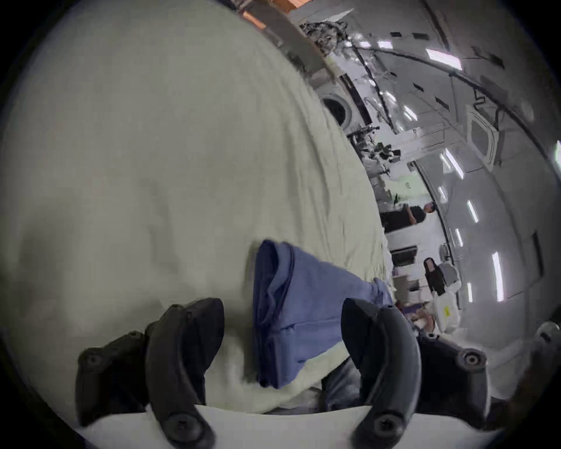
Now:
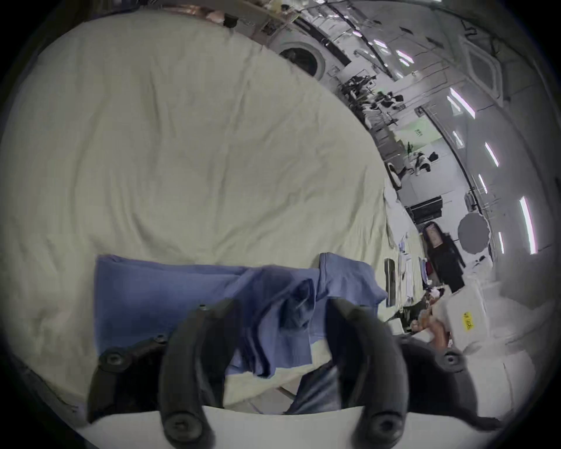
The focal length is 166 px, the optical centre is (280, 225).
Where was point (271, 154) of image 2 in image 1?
[353, 214]
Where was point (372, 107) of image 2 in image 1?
[371, 156]
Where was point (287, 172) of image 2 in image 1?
[357, 226]
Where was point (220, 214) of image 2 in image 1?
[348, 249]
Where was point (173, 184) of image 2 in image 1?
[338, 227]
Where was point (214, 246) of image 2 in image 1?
[348, 266]
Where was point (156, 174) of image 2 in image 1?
[333, 219]
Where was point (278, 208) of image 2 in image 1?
[357, 248]
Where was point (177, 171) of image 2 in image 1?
[337, 220]
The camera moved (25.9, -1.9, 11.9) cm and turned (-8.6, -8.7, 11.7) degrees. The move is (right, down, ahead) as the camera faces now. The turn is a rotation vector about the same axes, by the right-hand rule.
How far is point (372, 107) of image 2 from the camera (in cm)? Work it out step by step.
In image 1: (371, 156)
Lens distortion: too large to triangulate
Estimated depth ~ 313.8 cm
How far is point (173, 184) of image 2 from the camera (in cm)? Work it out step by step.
In image 1: (338, 227)
Lens distortion: too large to triangulate
Estimated depth ~ 15.3 cm
